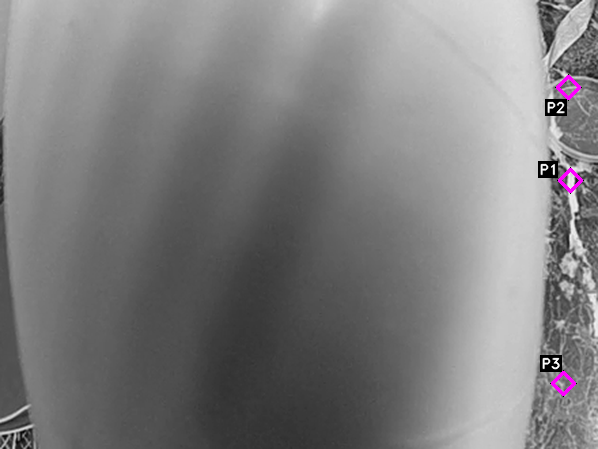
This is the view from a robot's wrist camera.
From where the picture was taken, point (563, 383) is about 0.202 meters away.
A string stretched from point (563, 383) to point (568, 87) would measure 0.192 meters.
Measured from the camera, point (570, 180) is 0.247 meters away.
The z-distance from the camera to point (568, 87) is 0.273 meters.
